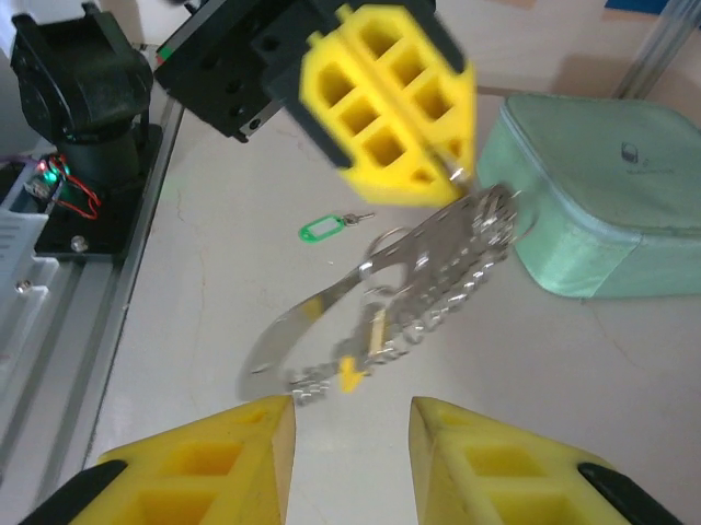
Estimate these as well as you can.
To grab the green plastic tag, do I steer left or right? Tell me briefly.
Left for the green plastic tag.
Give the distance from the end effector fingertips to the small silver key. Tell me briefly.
13.9 in.
